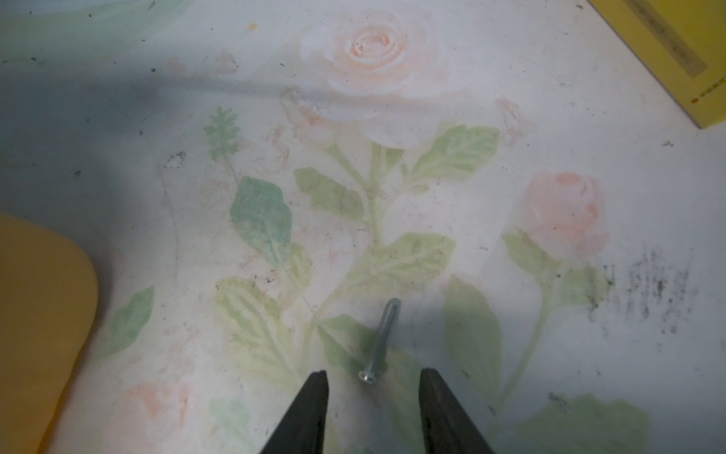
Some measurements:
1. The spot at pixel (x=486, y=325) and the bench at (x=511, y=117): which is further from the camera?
The bench at (x=511, y=117).
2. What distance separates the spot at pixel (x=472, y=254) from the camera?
13.1 centimetres.
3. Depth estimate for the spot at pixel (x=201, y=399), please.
11.7 centimetres.
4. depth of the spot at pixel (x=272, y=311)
12.7 centimetres.
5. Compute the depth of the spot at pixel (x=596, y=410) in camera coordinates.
11.0 centimetres.
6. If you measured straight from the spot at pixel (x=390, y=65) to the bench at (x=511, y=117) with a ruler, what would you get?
8.3 centimetres.
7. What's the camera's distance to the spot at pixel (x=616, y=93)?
15.6 centimetres.
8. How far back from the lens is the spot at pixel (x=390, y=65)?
16.8 centimetres.
